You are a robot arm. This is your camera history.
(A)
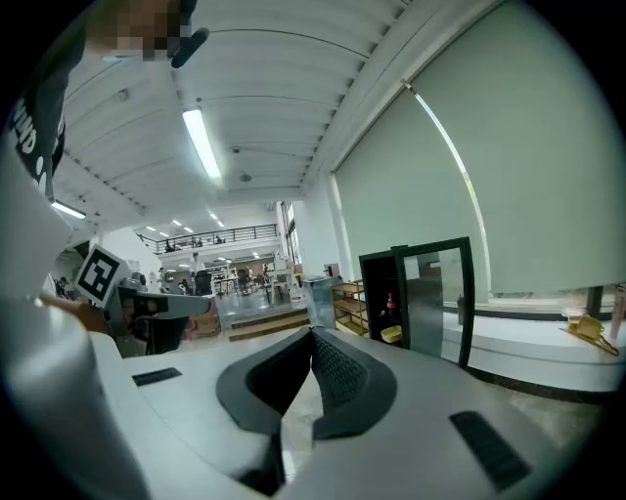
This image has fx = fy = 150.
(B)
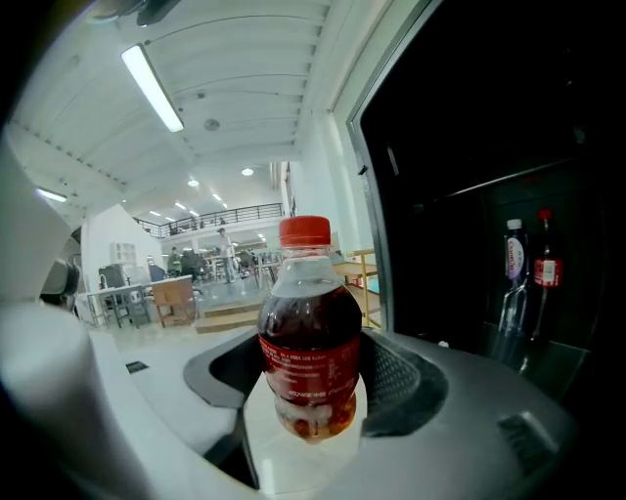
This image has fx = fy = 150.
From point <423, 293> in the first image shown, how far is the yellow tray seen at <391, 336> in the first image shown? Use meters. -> 0.41 m
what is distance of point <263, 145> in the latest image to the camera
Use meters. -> 2.33 m
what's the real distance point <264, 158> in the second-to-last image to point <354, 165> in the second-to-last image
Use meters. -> 1.48 m
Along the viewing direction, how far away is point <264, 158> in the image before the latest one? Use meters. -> 2.16 m
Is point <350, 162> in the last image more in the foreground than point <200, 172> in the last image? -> Yes
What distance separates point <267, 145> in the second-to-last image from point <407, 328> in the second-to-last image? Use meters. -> 2.66 m
